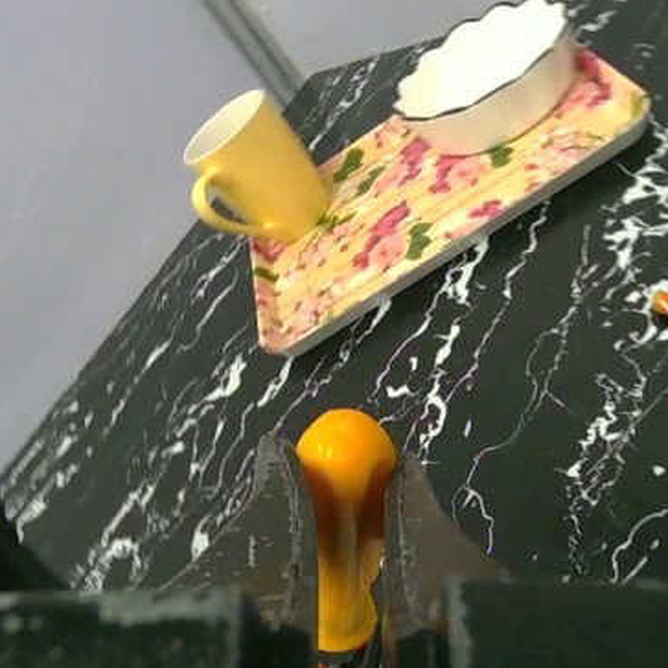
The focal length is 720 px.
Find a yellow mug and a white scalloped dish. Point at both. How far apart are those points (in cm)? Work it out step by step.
Yellow mug: at (256, 168), depth ≈ 54.6 cm
White scalloped dish: at (488, 61), depth ≈ 54.6 cm
Difference across the image ≈ 19.4 cm
Depth difference = 54.6 − 54.6 = 0.0 cm
Distance = √(difference across the image² + depth difference²) = √(19.4² + 0.0²) = 19.4 cm
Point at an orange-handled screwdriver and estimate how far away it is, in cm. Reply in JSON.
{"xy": [348, 512], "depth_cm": 12.3}
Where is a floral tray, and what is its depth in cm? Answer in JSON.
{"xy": [418, 205], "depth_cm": 52.5}
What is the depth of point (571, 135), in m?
0.475
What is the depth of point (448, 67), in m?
0.559
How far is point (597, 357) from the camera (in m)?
0.356
